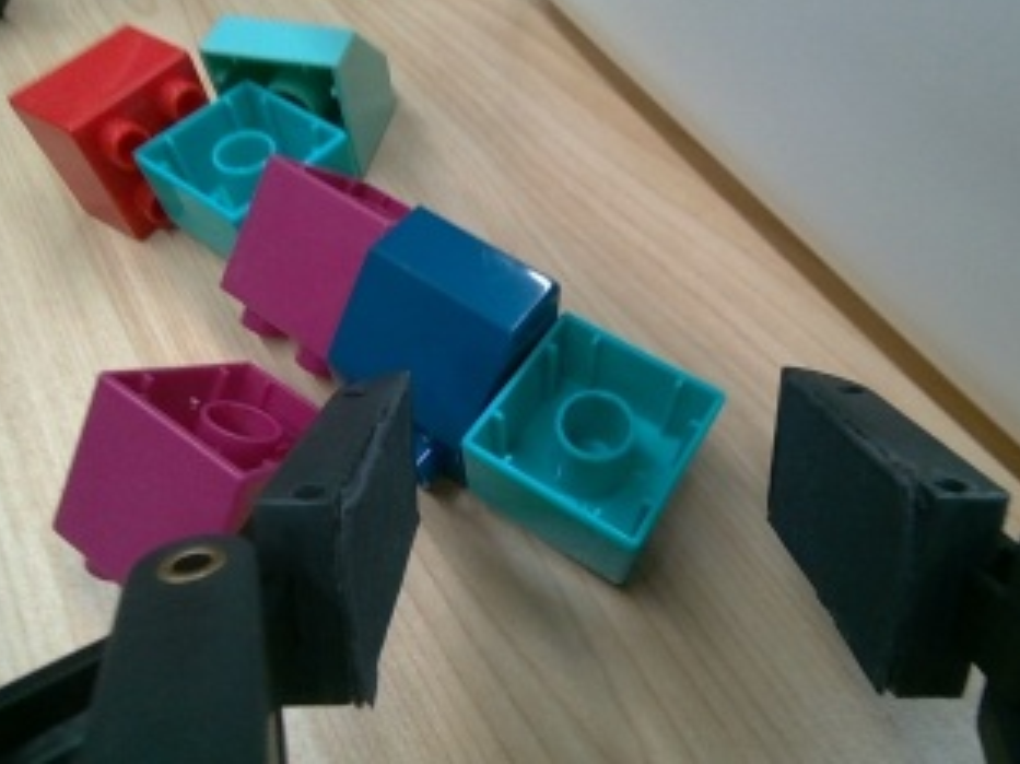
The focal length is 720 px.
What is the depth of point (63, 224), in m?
0.165
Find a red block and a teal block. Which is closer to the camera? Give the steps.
Red block: at (126, 90), depth: about 14.5 cm
Teal block: at (582, 441), depth: about 12.2 cm
Compare the depths: 12.2 < 14.5
Answer: teal block
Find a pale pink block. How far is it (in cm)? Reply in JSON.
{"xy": [319, 218], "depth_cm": 13.0}
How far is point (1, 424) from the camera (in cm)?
13.7
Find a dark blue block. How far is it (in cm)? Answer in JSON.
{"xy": [447, 319], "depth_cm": 11.8}
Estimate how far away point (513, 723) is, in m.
0.111
